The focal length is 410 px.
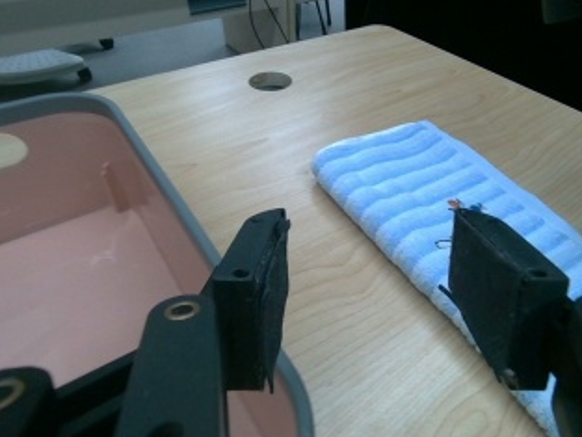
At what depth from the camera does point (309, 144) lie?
1.224 ft

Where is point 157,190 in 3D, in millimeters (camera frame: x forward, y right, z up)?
(207, -66, 14)

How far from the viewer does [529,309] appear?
68mm

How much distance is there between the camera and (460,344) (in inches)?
8.76

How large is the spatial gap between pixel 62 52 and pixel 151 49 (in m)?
0.389

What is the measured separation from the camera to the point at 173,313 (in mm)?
71

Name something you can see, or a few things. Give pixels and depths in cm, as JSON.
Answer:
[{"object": "towel", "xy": [417, 170], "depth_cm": 31.0}]

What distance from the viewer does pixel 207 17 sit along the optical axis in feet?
4.578

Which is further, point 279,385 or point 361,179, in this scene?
point 361,179

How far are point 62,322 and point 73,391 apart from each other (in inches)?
8.11

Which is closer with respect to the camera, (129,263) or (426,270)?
(426,270)

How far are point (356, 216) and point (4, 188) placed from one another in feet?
0.745

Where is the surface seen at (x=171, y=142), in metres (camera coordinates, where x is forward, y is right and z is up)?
(0.379, -0.107, 0.070)

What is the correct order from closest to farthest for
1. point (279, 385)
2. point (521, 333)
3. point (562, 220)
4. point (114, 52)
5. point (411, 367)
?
point (521, 333), point (279, 385), point (411, 367), point (562, 220), point (114, 52)

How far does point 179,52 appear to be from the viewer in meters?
1.919

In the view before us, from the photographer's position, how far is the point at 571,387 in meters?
0.062

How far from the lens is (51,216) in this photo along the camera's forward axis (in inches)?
11.53

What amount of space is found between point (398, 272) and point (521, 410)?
10.2 cm
